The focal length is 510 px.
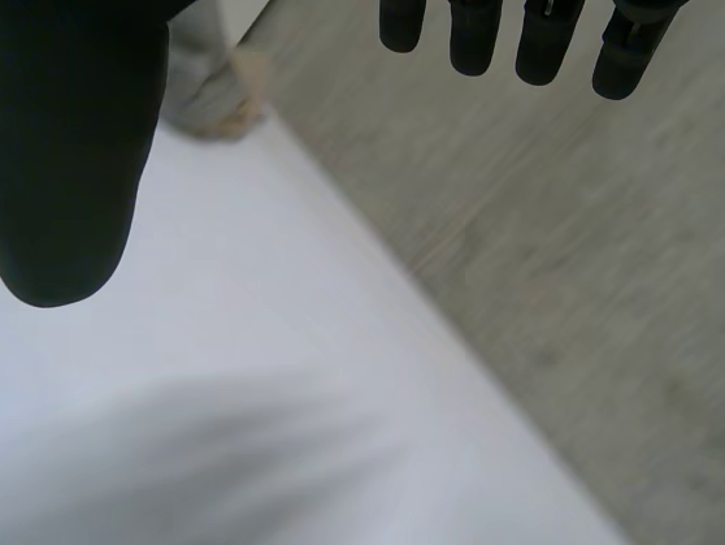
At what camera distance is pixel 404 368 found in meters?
0.484

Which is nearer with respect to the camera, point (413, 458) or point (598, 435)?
point (413, 458)

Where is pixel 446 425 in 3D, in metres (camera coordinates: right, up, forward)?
(0.075, -0.136, 0.458)

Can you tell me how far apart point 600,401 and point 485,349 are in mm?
152

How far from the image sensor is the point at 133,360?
26.1 centimetres

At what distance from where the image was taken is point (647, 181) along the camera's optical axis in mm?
598

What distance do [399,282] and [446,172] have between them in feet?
0.585

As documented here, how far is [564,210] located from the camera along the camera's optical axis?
0.645 m

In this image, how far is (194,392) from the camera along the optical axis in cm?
27.4

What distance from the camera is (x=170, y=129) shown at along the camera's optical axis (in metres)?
0.506

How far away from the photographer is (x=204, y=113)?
0.515 meters

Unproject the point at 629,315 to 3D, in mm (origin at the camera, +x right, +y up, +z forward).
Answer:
(316, -51, 596)

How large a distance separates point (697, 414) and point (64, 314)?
0.611 metres

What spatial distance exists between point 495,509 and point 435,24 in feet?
2.190

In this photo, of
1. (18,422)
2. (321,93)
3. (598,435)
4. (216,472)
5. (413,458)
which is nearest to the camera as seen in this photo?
(18,422)

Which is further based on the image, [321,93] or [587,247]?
[321,93]

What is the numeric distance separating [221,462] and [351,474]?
0.092 m

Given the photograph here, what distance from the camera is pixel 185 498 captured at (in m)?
0.226

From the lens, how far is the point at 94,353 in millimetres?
248

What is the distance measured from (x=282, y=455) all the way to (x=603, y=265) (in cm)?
48.5

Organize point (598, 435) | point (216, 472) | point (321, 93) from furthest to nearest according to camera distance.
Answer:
point (321, 93), point (598, 435), point (216, 472)

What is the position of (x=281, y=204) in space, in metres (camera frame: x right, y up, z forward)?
(-0.091, 0.076, 0.575)
